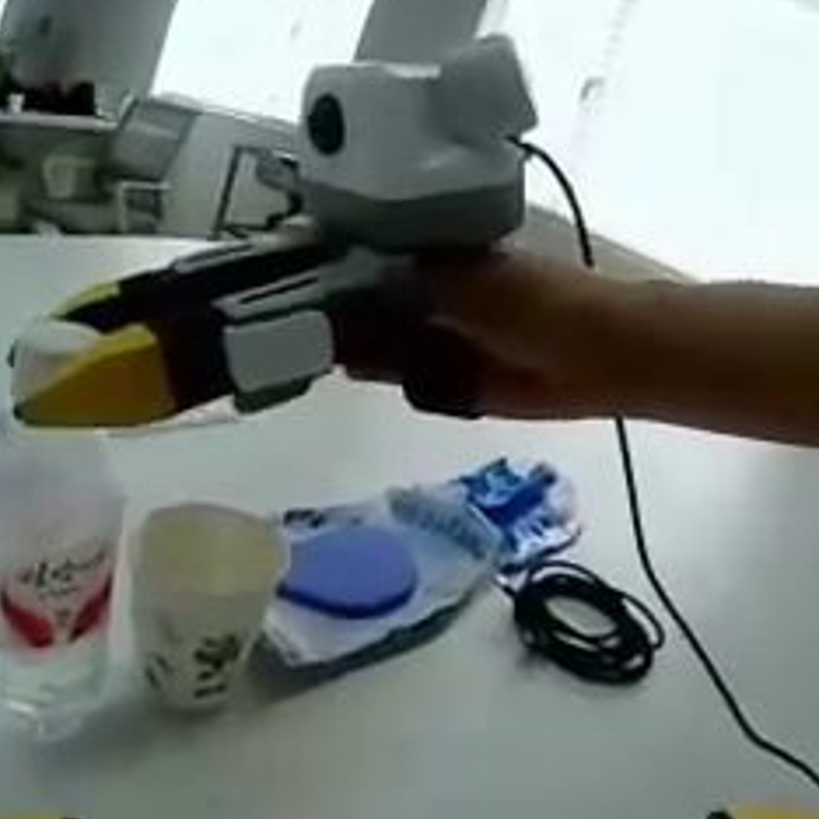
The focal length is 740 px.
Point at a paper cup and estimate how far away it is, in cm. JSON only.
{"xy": [208, 561], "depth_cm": 31.8}
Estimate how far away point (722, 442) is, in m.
1.117
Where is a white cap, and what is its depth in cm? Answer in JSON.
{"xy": [50, 348], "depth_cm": 20.9}
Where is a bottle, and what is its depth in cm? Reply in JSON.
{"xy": [43, 488], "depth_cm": 23.1}
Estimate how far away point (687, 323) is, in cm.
24.9
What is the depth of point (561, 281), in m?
0.251
